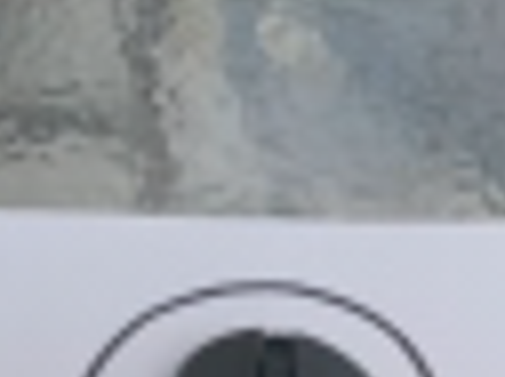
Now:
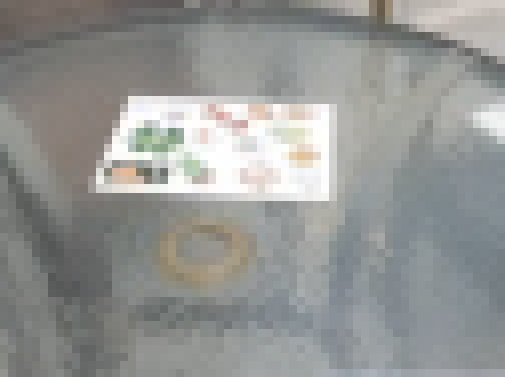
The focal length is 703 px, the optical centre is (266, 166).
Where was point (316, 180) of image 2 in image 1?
out of view
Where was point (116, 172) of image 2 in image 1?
out of view
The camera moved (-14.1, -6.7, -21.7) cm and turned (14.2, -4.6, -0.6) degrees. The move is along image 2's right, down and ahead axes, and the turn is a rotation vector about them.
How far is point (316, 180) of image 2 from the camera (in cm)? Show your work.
Match in image 1: out of view, so can't triangulate
Depth ≈ 64.3 cm
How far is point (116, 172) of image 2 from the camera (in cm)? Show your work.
Match in image 1: out of view, so can't triangulate
Depth ≈ 64.9 cm
